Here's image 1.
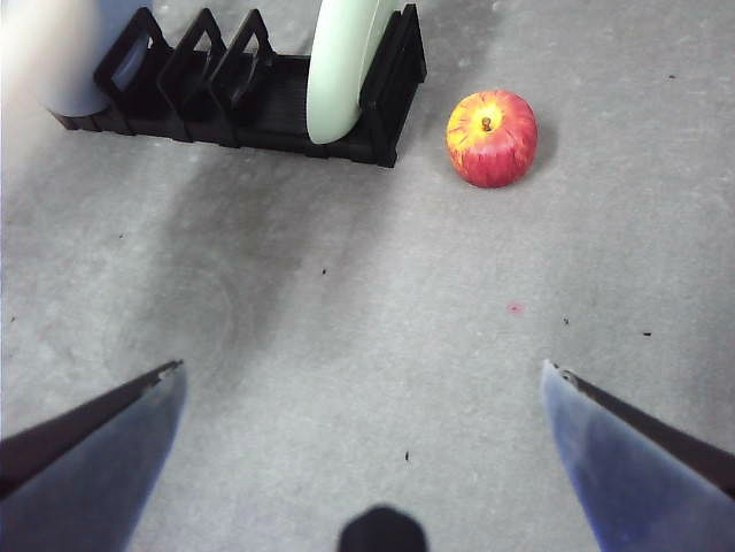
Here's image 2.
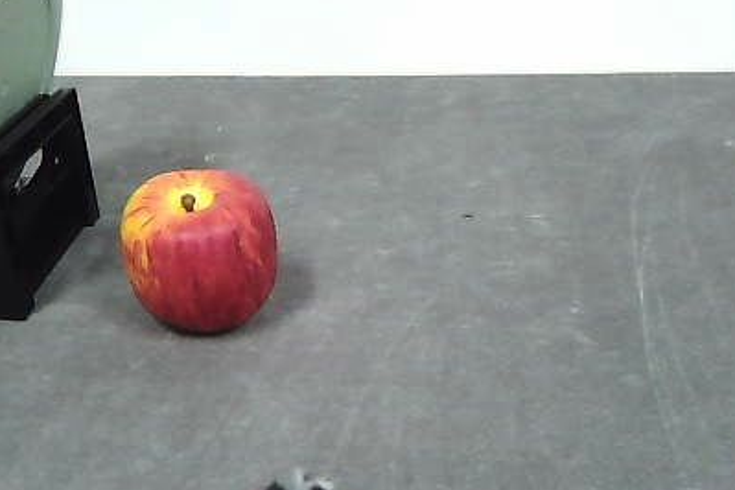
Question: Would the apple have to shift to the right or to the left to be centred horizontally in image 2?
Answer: Right

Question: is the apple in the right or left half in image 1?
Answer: Right

